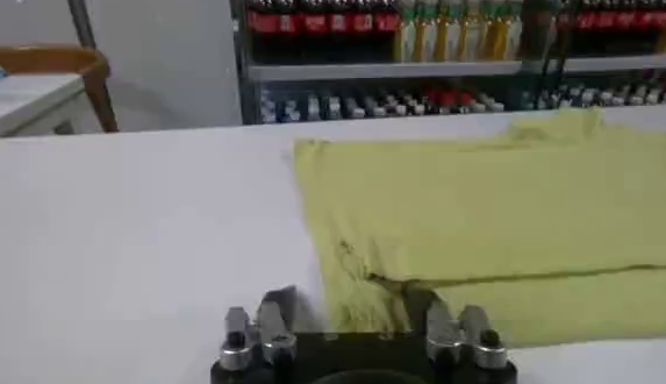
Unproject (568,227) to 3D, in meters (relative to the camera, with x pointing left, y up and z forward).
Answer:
(-0.185, -0.028, 0.301)

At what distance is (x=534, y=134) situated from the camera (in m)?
0.48

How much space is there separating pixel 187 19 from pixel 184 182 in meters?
1.47

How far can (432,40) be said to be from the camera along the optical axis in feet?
4.02

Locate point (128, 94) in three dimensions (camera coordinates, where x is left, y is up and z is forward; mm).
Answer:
(901, 426, 1679)

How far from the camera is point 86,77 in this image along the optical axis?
3.593 ft

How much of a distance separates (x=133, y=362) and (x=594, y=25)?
1619 millimetres

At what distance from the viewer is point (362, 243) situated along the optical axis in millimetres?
277

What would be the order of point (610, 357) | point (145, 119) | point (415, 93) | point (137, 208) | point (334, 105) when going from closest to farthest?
point (610, 357), point (137, 208), point (334, 105), point (415, 93), point (145, 119)

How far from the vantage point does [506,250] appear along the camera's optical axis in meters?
0.27

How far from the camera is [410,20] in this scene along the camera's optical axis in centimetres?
118.9

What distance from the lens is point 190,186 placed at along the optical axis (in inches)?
14.01

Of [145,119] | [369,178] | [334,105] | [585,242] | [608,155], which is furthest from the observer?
[145,119]

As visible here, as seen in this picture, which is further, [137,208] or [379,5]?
[379,5]

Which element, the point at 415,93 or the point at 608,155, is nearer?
the point at 608,155

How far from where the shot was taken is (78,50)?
4.328 feet

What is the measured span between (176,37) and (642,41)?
1771 millimetres

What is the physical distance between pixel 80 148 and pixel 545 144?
541mm

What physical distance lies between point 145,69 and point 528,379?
5.969ft

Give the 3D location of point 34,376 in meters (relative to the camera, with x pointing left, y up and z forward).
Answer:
(0.146, -0.090, 0.181)

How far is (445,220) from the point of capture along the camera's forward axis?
0.31 m

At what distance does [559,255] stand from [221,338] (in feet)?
0.76

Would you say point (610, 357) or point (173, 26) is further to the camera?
point (173, 26)
